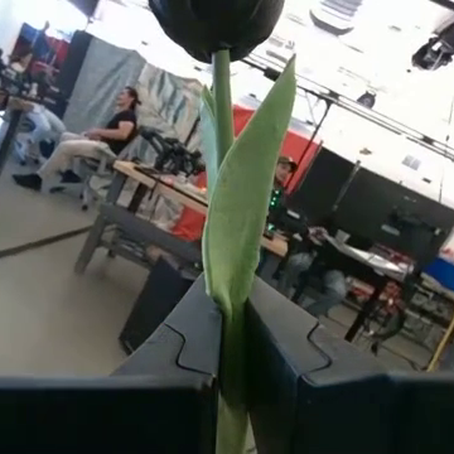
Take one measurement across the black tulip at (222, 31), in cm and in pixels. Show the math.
True size ≈ 2.8 cm
Edge pixels: (164, 31), (271, 31)
Size in the image = 271 - 164 = 107 px
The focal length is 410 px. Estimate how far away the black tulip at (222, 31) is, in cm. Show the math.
Depth = focal length × true size / size in the image = 410 × 2.8 / 107 = 10.7 cm
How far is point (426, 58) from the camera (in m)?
4.003
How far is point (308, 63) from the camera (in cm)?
434.8
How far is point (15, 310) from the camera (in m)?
2.094
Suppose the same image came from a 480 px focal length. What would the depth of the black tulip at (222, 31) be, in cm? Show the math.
Depth = focal length × true size / size in the image = 480 × 2.8 / 107 = 12.6 cm
